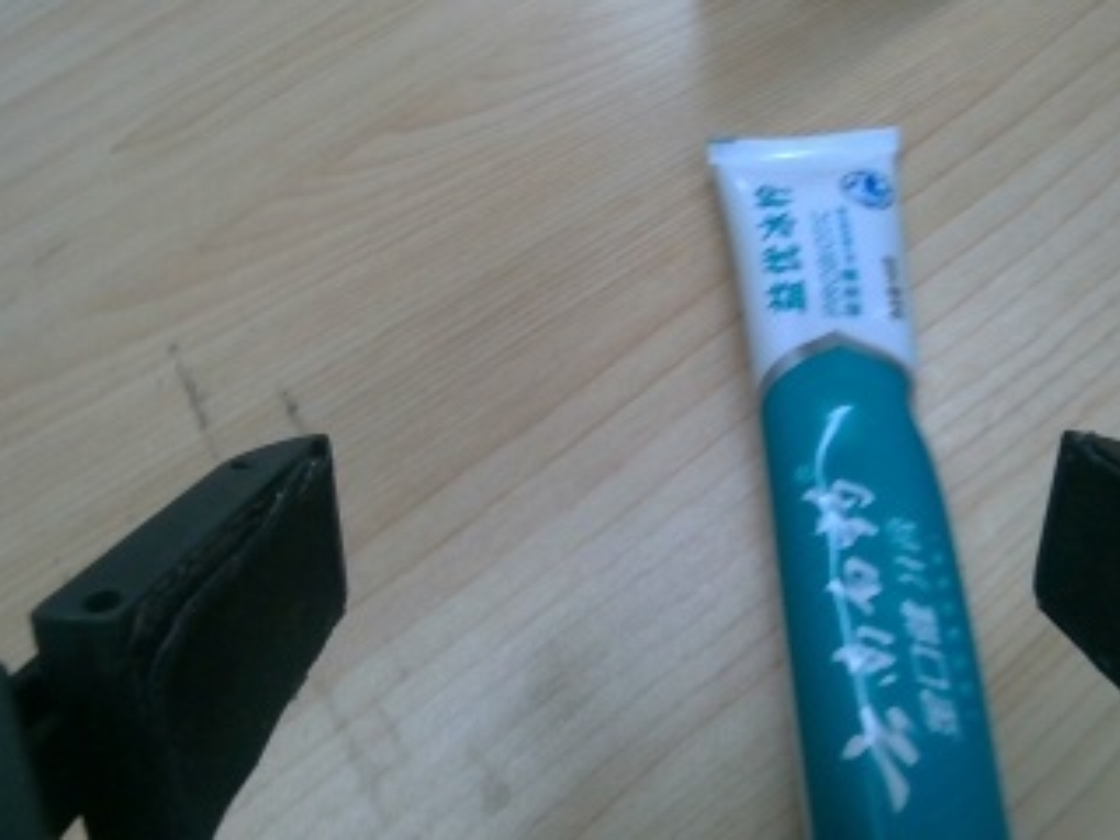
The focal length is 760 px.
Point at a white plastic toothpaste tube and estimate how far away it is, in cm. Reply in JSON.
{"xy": [890, 708], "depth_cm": 12.1}
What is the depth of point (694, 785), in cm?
14.3
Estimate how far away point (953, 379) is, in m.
0.169
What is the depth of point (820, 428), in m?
0.145
